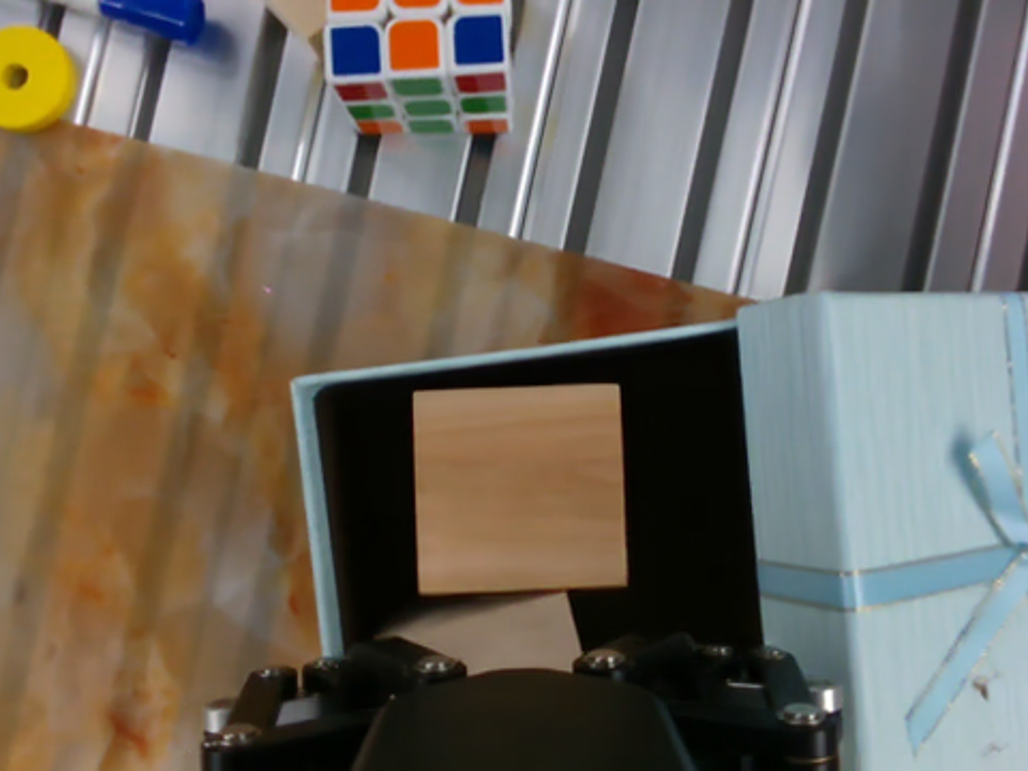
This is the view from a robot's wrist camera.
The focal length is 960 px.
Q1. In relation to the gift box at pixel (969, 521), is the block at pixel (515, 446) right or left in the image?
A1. Left

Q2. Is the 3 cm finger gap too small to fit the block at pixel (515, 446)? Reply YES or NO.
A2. YES

